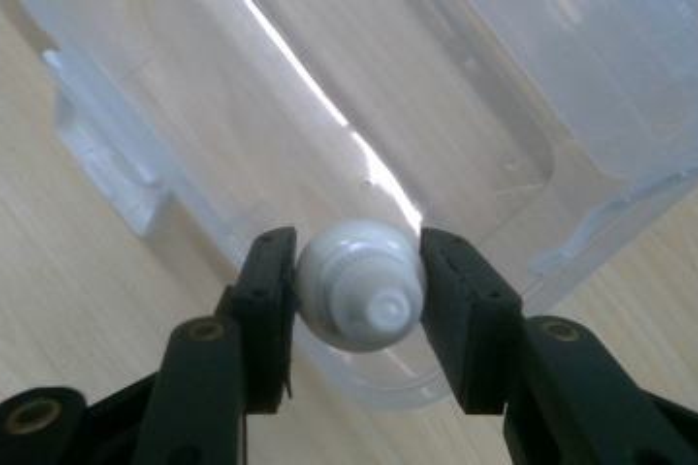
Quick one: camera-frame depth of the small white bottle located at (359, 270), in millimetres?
about 81 mm

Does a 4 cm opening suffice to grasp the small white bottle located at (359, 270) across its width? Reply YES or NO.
YES

